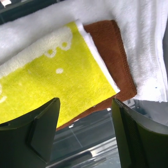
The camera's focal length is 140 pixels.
> At what distance from the camera does point x=109, y=11 appear?
1) 7.1 cm
2) 11.3 cm
3) 18.0 cm
4) 28.7 cm
3) 18.0 cm
> Checking: how far is the yellow-green towel near x=38, y=84 from my camera right now?
1) 8.4 cm
2) 18.3 cm
2) 18.3 cm
> Which lies at the greater depth: point x=13, y=89 or point x=160, y=119?
1) point x=160, y=119
2) point x=13, y=89
1) point x=160, y=119
> how far point x=156, y=66 from the yellow-green towel near x=38, y=84
1) 16.2 cm
2) 10.9 cm
3) 23.9 cm
4) 35.4 cm
1) 16.2 cm
> Which is further off, point x=50, y=132 or point x=156, y=66?
1) point x=50, y=132
2) point x=156, y=66
2) point x=156, y=66
> Give me the range from the camera to point x=104, y=22.
1) 61.5 cm
2) 40.5 cm
3) 26.7 cm
4) 17.6 cm
4) 17.6 cm
> Estimate the distance from the camera to point x=19, y=77.
1) 30.4 cm
2) 16.9 cm
3) 9.4 cm
4) 54.8 cm
2) 16.9 cm
